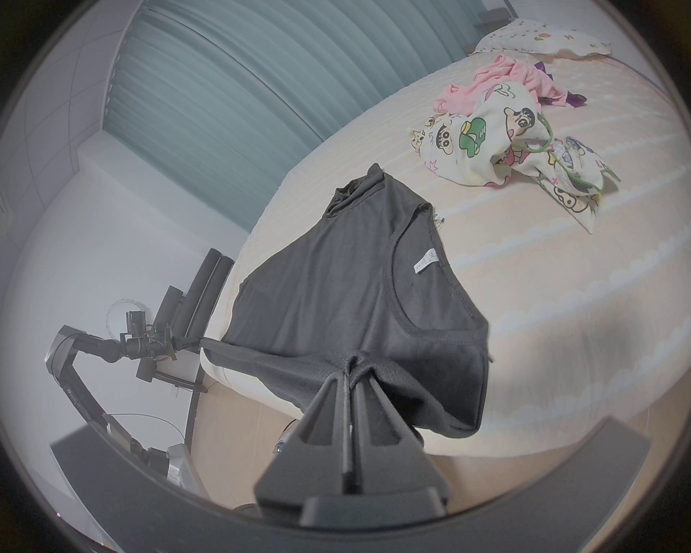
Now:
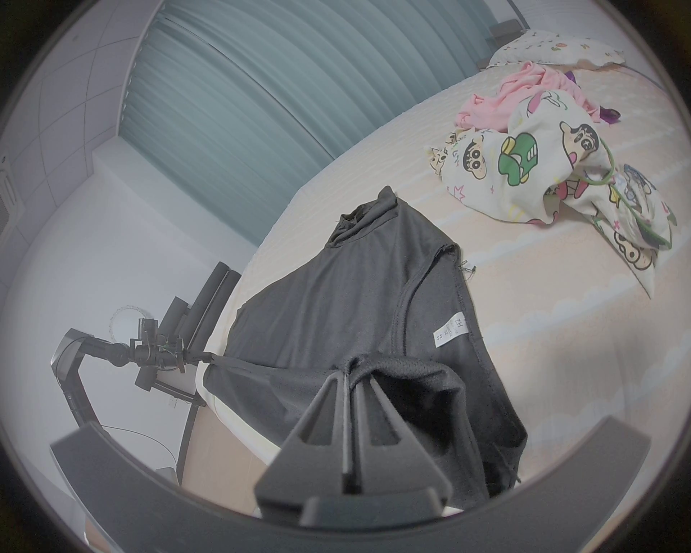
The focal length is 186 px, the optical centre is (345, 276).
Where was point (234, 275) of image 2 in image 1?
[227, 260]
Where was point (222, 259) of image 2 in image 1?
[214, 245]
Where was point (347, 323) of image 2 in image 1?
[346, 271]
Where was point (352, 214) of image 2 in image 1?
[346, 187]
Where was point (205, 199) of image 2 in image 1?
[194, 187]
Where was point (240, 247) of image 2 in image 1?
[231, 232]
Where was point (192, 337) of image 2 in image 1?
[190, 321]
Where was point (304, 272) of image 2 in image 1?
[305, 240]
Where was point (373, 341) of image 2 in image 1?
[368, 281]
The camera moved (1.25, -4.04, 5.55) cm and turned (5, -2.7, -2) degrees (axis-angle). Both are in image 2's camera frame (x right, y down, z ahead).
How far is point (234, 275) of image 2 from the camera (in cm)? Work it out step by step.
Same point in image 1: (227, 260)
Lens distortion: too large to triangulate
Estimated depth ~ 207.1 cm
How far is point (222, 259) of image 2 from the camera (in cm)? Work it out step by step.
Same point in image 1: (214, 245)
Lens distortion: too large to triangulate
Estimated depth ~ 207.4 cm
